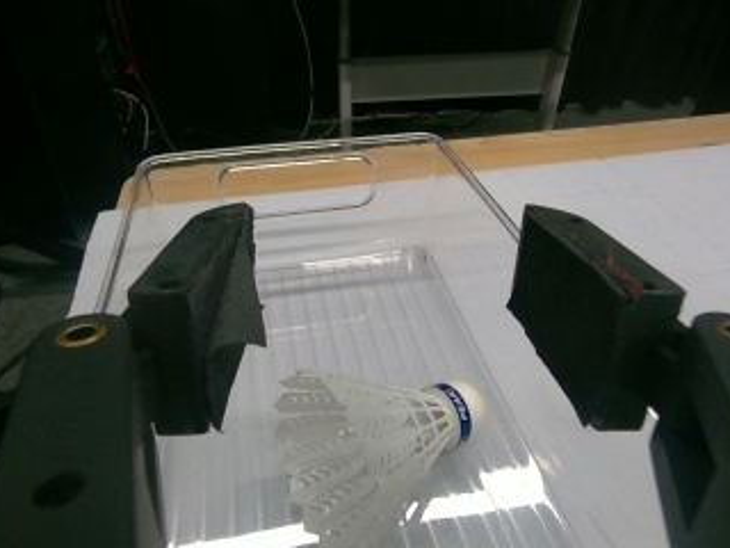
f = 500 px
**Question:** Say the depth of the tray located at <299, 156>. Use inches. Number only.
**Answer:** 10.3

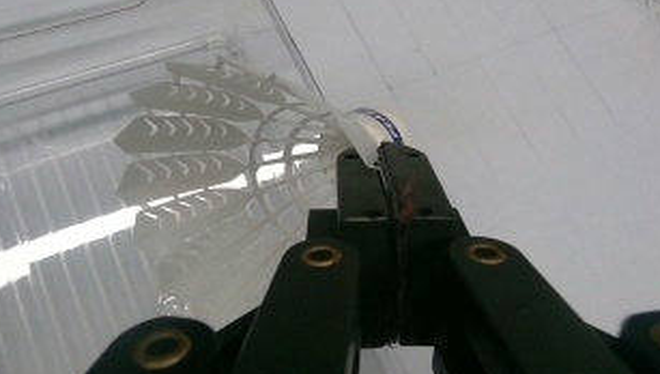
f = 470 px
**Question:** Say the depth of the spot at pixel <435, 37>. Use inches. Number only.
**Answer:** 11.0

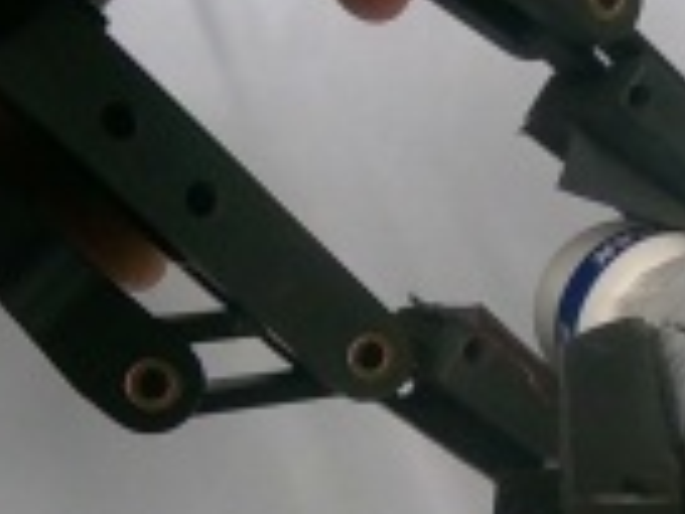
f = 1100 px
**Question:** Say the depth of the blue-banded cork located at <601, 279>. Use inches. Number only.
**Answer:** 4.8

